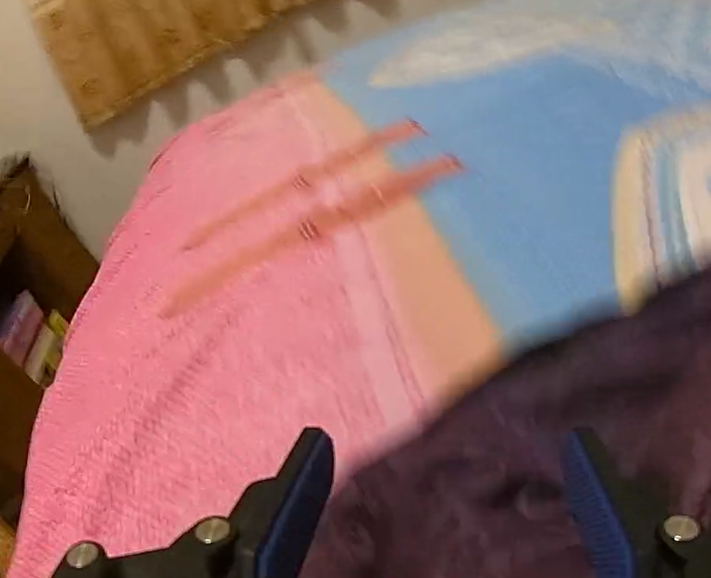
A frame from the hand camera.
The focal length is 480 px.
How much distance separates the camera from the spot at pixel (338, 96)?
(A) 3.6 inches
(B) 6.9 inches
(C) 13.3 inches
(D) 25.5 inches
D
Check: the spot at pixel (633, 149) nearer than 5 inches to camera?
(A) Yes
(B) No
B
From the camera, how far is the spot at pixel (430, 6)?
(A) 39.1 inches
(B) 67.2 inches
B
distance camera the spot at pixel (256, 382)
(A) 64.7 inches
(B) 35.2 inches
(C) 10.4 inches
(D) 19.1 inches
C
what is distance of the spot at pixel (73, 524) to the camera
(A) 3.4 inches
(B) 9.3 inches
(C) 5.6 inches
B
What's the distance from my viewpoint to the spot at pixel (624, 149)?
(A) 6.3 inches
(B) 11.2 inches
(C) 19.7 inches
(D) 34.9 inches
B
Compute the norm of the vector from the spot at pixel (624, 149) to the spot at pixel (256, 382).
(A) 11.3 inches
(B) 24.5 inches
A
